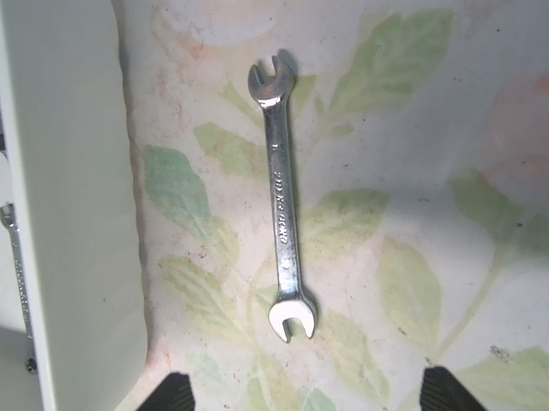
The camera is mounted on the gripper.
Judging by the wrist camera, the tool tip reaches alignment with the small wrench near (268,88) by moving up.
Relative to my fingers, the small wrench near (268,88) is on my left.
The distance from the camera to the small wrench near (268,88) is 0.150 metres.
